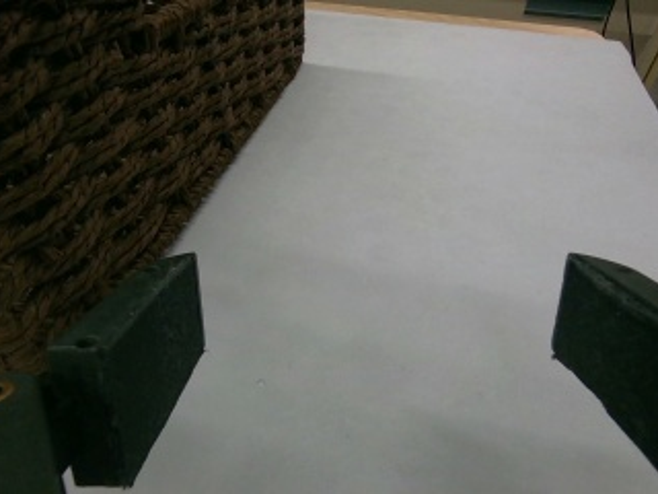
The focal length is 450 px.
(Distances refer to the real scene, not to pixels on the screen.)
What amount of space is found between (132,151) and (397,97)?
0.18 metres

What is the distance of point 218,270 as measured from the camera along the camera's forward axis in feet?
0.57

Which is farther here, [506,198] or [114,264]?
[506,198]

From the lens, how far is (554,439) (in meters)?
0.13

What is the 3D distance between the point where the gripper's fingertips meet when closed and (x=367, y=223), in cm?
8.5

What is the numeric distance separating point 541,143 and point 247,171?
161 millimetres

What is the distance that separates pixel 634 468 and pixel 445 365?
0.06m

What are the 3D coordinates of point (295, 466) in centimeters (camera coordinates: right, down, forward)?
(-0.9, 6.0, 12.2)

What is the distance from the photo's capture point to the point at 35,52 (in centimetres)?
11.1

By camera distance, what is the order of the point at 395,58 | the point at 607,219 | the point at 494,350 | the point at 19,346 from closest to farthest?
the point at 19,346
the point at 494,350
the point at 607,219
the point at 395,58

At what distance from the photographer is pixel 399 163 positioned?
22.9 centimetres

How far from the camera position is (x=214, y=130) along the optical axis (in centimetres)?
20.5

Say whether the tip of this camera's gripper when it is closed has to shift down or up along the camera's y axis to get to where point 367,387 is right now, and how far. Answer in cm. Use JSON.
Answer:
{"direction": "down", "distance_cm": 3.7}

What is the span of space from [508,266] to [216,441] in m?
0.12

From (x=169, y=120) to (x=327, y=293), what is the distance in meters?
0.09

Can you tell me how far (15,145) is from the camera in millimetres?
110

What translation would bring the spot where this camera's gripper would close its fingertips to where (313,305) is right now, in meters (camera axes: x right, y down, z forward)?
(-0.017, 0.015, 0.050)

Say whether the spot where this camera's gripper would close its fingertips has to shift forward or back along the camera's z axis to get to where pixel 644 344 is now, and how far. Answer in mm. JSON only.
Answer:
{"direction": "back", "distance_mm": 41}

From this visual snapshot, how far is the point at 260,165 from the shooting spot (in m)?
0.23

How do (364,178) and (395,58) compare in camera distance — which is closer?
(364,178)

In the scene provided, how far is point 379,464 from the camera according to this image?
12.2cm

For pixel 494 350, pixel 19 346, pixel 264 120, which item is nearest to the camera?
pixel 19 346

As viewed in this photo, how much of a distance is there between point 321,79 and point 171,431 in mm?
244

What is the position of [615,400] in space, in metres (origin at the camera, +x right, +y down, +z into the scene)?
(0.052, 0.028, 0.079)

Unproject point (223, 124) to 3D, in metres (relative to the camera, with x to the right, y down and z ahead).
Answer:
(-0.050, -0.058, 0.212)

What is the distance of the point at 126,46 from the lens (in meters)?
0.14

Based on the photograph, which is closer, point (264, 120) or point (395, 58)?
point (264, 120)
